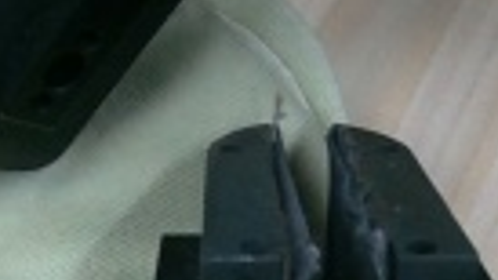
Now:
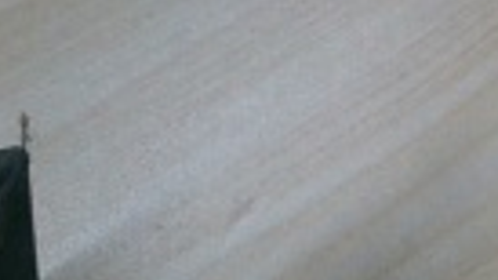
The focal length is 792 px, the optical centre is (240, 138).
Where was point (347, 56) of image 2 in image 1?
out of view
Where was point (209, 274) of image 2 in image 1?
out of view
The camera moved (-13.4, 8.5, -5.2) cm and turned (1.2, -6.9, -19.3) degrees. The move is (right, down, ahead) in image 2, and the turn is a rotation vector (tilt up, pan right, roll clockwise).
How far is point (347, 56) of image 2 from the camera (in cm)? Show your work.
In image 1: out of view, so can't triangulate
Estimated depth ≈ 13.9 cm
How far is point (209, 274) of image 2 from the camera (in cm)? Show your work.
In image 1: out of view, so can't triangulate
Estimated depth ≈ 12.0 cm
